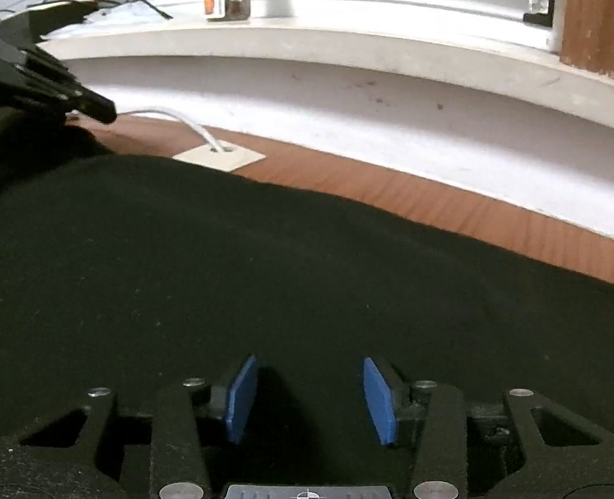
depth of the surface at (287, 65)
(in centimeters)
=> 35.9
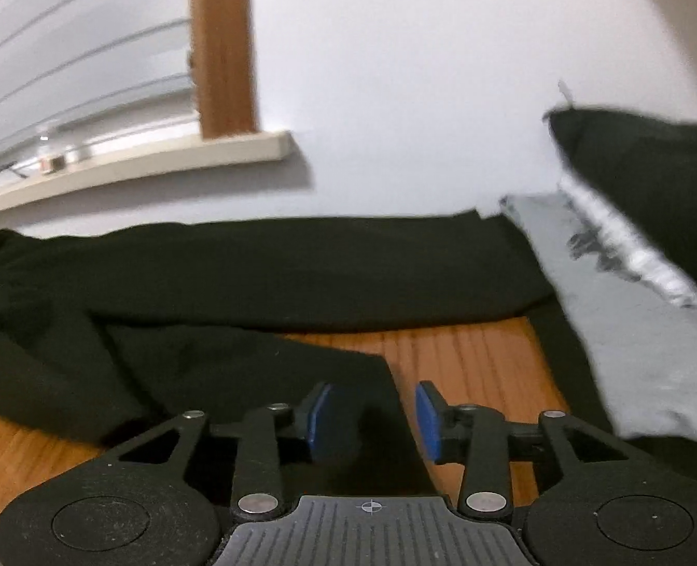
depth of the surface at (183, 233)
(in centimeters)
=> 41.1
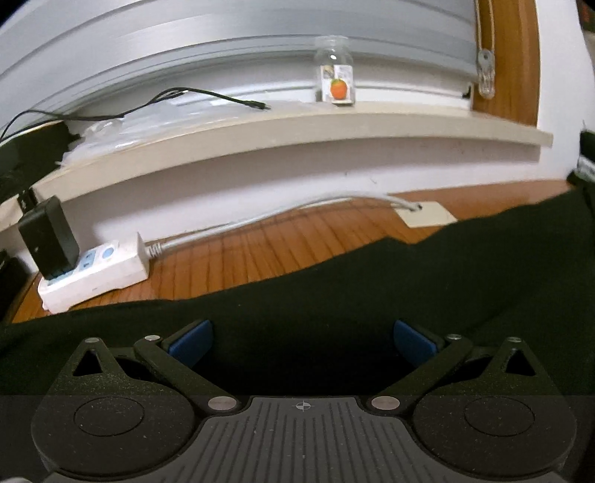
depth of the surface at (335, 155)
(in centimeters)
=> 29.7
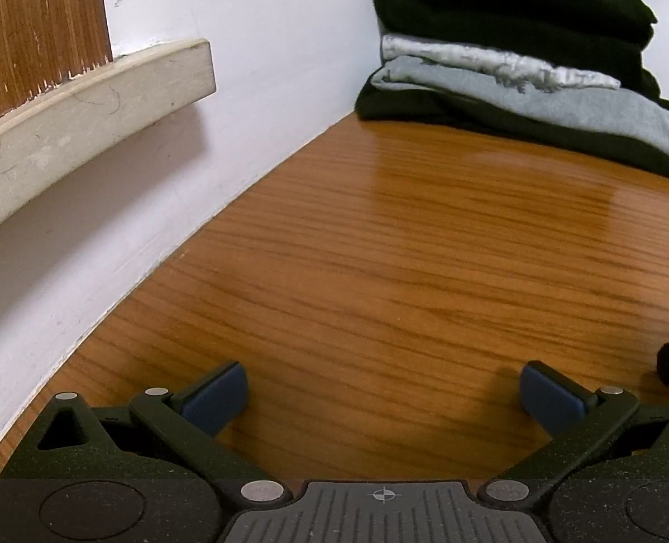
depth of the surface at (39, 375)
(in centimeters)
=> 16.2
